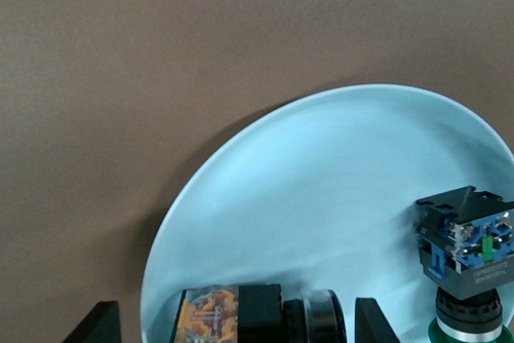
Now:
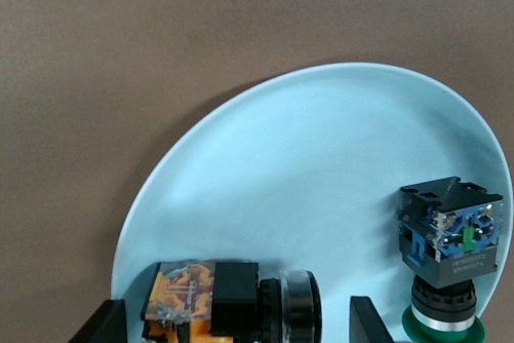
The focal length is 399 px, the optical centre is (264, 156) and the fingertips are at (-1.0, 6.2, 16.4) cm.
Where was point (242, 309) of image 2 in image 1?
[268, 332]
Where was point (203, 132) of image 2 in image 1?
[219, 162]
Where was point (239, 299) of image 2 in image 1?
[264, 322]
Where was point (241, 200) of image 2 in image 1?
[260, 224]
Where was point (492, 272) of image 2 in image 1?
out of view
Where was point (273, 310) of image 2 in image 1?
[298, 331]
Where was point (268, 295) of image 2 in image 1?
[292, 316]
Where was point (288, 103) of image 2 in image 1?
[299, 126]
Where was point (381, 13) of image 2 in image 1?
[383, 34]
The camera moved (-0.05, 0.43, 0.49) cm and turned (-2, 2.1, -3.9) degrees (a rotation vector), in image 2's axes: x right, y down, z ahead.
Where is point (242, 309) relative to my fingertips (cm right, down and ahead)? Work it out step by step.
In image 1: (268, 332)
Lens distortion: small
Corrected for the turn = (268, 332) rotated by (2, -2.1, 3.9) degrees = (242, 315)
Parallax in y = 315 - 309 = 6 px, too small to triangulate
Depth by eye ≈ 14.7 cm
Right of the camera = (x - centre x) * depth / focal length = (242 - 264) * 14.7 / 399 = -0.8 cm
Down from the camera = (y - centre y) * depth / focal length = (309 - 156) * 14.7 / 399 = 5.6 cm
From the fingertips = (right, down, depth) - fingertips = (-0.8, 5.6, 14.7) - (-1.0, 6.2, 16.4) = (0.2, -0.6, -1.7) cm
Between the fingers? yes
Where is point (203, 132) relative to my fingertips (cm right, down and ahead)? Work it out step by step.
In image 1: (219, 162)
Lens distortion: small
Corrected for the turn = (219, 162) rotated by (2, -2.1, 3.9) degrees = (204, 144)
Parallax in y = 144 - 132 = 12 px
Pixels from centre = 144 - 156 = -12 px
Depth = (focal length * move down - pixels from centre * move ahead) / parallax = (399 * 0.43 - (-12) * 0.49) / 12 = (171.57 - (-5.88)) / 12 = 177.45 / 12 = 14.8 cm
Right of the camera = (x - centre x) * depth / focal length = (203 - 264) * 14.8 / 399 = -2.3 cm
Down from the camera = (y - centre y) * depth / focal length = (132 - 156) * 14.8 / 399 = -0.9 cm
From the fingertips = (right, down, depth) - fingertips = (-2.3, -0.9, 14.8) - (-1.0, 6.2, 16.4) = (-1.3, -7.1, -1.6) cm
Between the fingers? no
